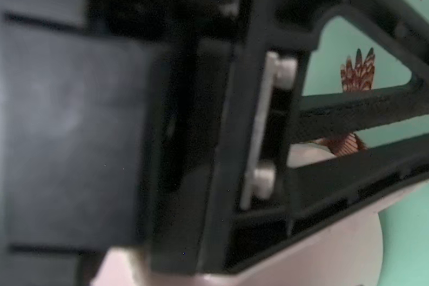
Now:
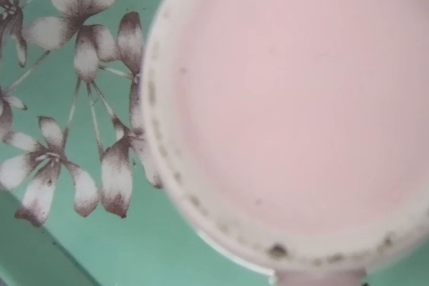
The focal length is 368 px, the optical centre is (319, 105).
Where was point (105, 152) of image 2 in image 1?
hidden
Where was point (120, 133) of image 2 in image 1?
hidden
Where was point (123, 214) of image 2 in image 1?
hidden
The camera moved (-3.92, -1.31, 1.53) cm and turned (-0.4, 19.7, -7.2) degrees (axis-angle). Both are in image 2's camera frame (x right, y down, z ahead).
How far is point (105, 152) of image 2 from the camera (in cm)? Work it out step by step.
In image 1: hidden, so can't triangulate
Depth by eye ≈ 16.1 cm
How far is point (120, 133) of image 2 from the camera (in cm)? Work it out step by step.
In image 1: hidden, so can't triangulate
Depth by eye ≈ 16.2 cm
